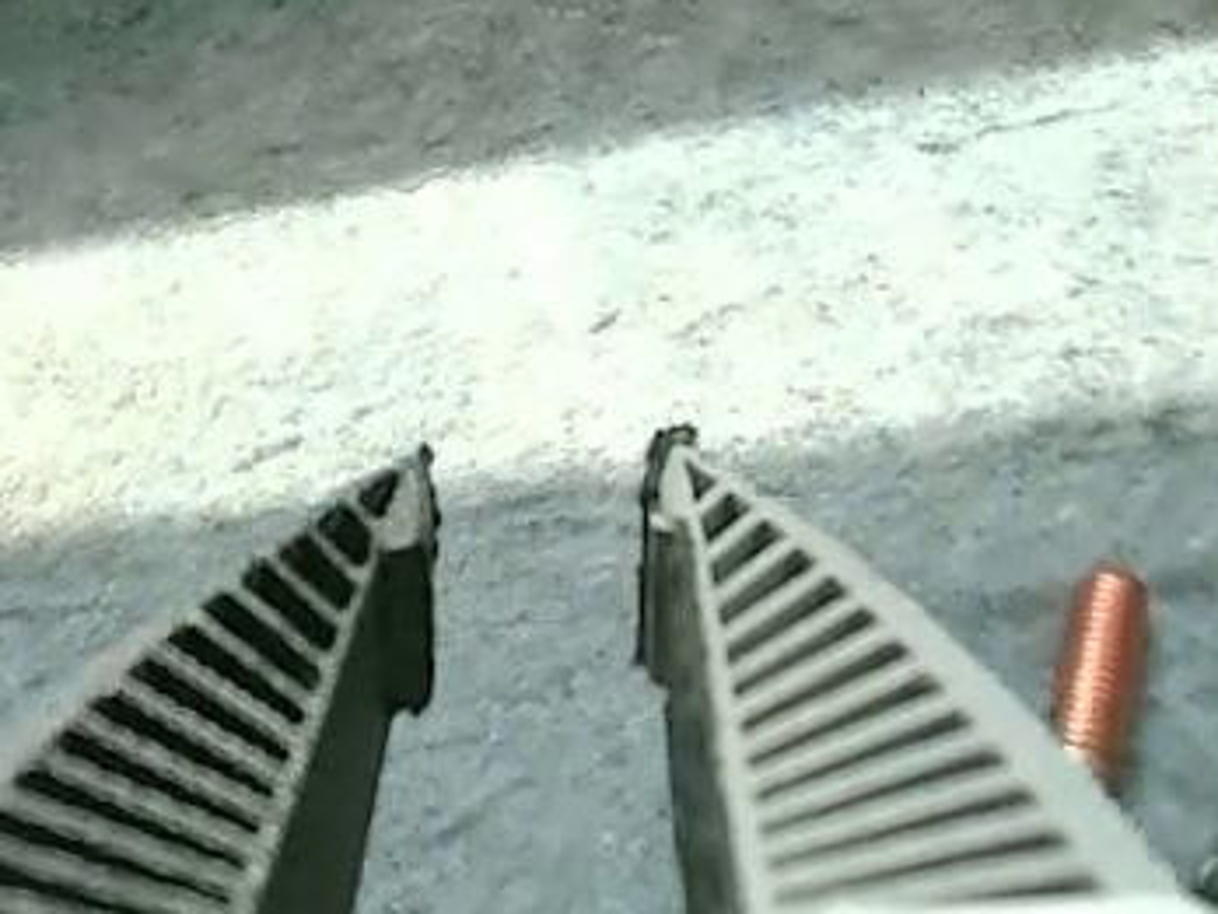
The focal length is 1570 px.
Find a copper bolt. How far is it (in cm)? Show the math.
Position in the image: (1104, 646)
Endpoints: (1054, 671), (1141, 680)
Span in the image = sqrt((1141 - 1054)^2 + (680 - 671)^2) = 87 px
Real span ≈ 1.1 cm
Depth = focal length * real span / span in the image = 1570 * 1.1 / 87 = 19.9 cm
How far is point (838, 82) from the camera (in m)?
0.296
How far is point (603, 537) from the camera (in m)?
0.247
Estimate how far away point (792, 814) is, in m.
0.091
